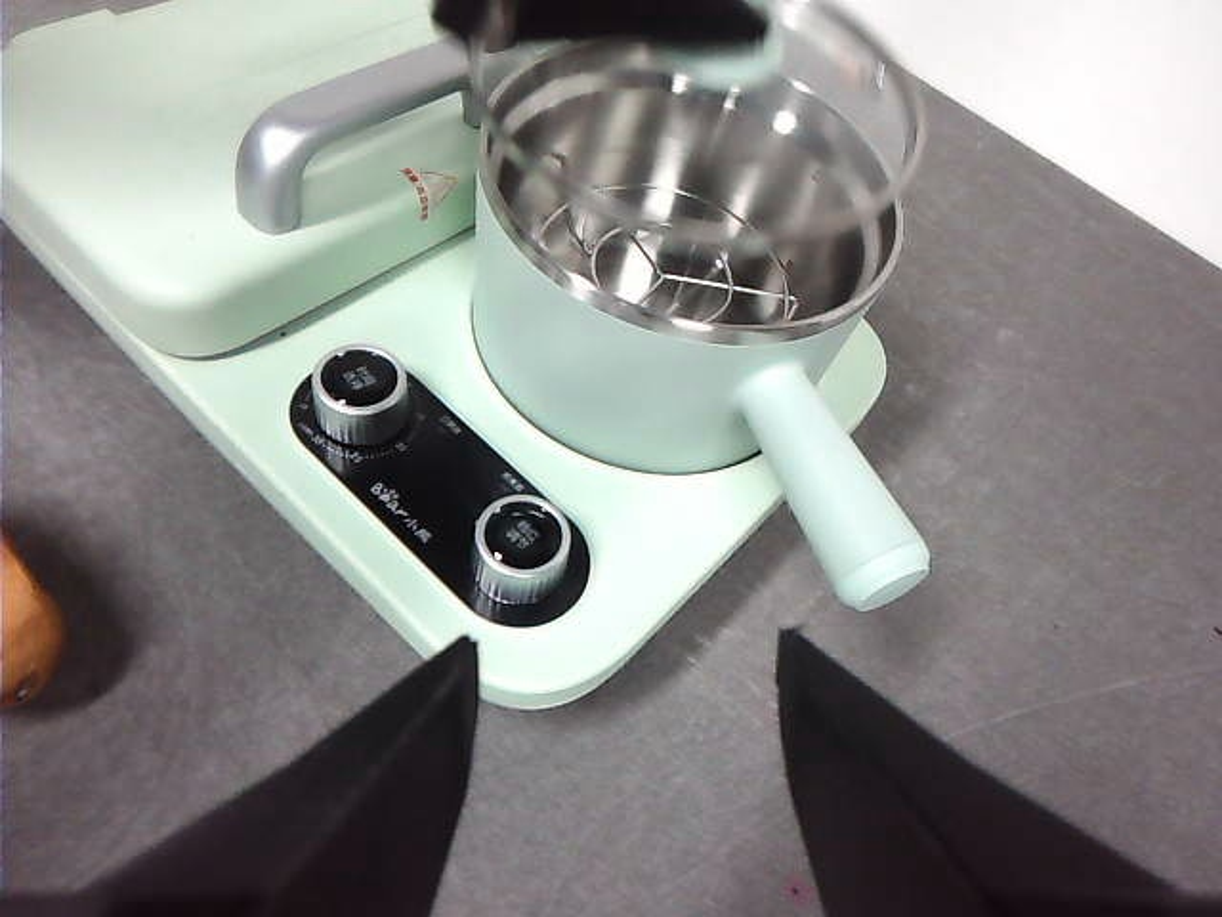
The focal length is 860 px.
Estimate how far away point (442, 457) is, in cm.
32.6
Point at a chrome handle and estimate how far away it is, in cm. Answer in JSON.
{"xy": [367, 96], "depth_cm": 31.6}
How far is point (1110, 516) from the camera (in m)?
0.450
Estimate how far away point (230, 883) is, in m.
0.067
